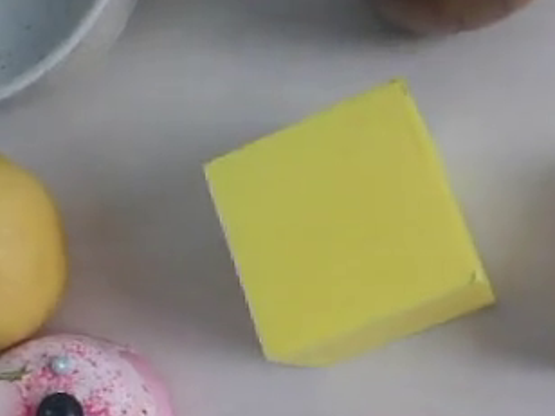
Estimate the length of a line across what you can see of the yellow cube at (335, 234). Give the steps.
Real size ~ 6.1 cm
Endpoints: (238, 273), (449, 189)
Size in pixels = sqrt((449 - 238)**2 + (273 - 189)**2) = 227 px
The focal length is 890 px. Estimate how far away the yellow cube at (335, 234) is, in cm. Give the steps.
Depth = focal length * real size / size in pixels = 890 * 6.1 / 227 = 23.9 cm
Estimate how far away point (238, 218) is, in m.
0.251
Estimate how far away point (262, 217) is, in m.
0.249
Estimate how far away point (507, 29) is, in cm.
29.6
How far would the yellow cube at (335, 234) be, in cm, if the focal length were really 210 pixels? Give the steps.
Depth = focal length * real size / size in pixels = 210 * 6.1 / 227 = 5.6 cm
